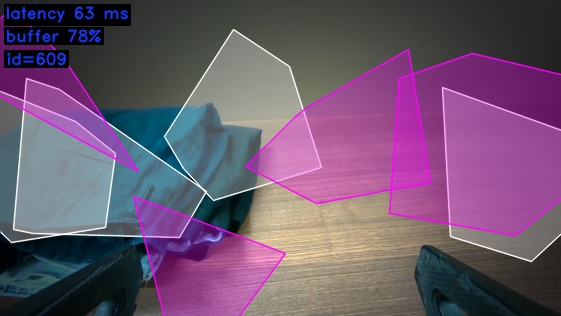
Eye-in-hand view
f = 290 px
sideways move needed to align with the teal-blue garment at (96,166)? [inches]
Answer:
7.4 inches left
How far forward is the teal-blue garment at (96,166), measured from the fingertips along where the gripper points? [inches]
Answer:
~7.2 inches
